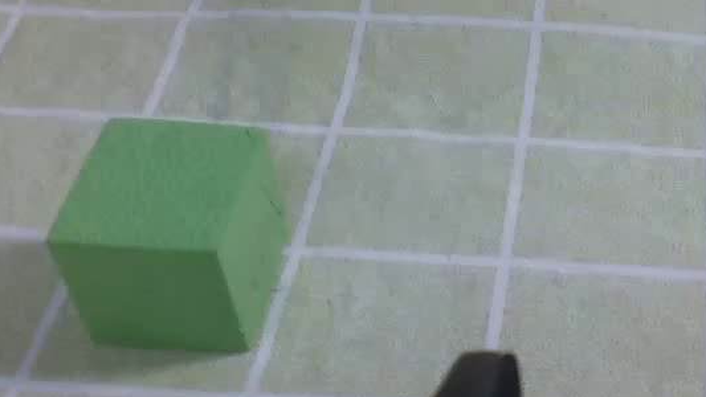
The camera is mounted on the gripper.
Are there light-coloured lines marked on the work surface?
Yes, white grid lines.
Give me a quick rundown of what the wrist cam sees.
A green cube sits on the left side of a pale greenish surface marked with a grid of white lines. A dark, blurry tip pokes in at the bottom edge, probably part of the gripper. The rest of the surface in view is clear.
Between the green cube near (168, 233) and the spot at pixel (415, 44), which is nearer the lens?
green cube near (168, 233)
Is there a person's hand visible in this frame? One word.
No
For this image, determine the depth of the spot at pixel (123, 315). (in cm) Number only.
26.2
